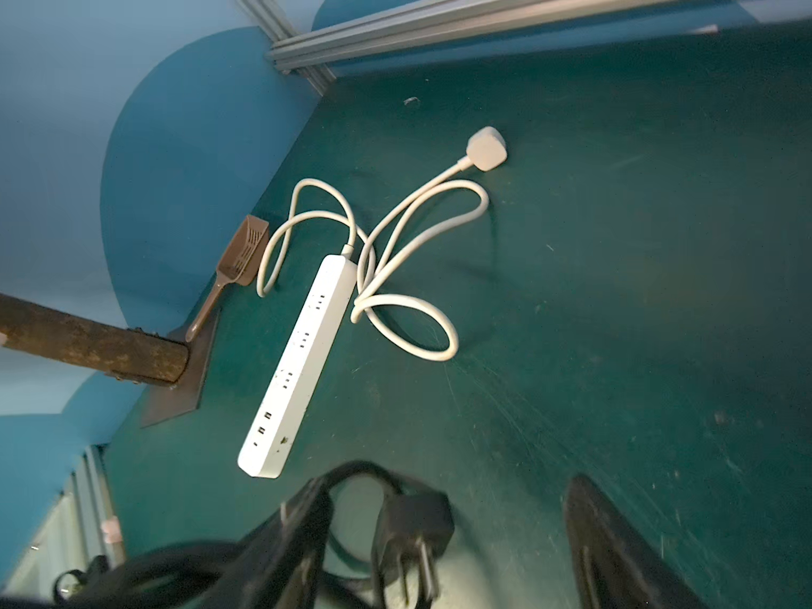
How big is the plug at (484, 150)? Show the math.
True size ≈ 3.7 cm
Edges: (471, 161), (502, 137)
Apparent size = √((502 - 471)² + (161 - 137)²) = 39 px
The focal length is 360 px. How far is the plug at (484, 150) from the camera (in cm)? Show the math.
Distance = focal length × true size / apparent size = 360 × 3.7 / 39 = 34.2 cm
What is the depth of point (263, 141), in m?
0.66
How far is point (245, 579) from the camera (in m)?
0.07
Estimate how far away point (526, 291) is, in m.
0.30
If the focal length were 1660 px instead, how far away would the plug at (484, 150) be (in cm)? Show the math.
Distance = focal length × true size / apparent size = 1660 × 3.7 / 39 = 157.5 cm
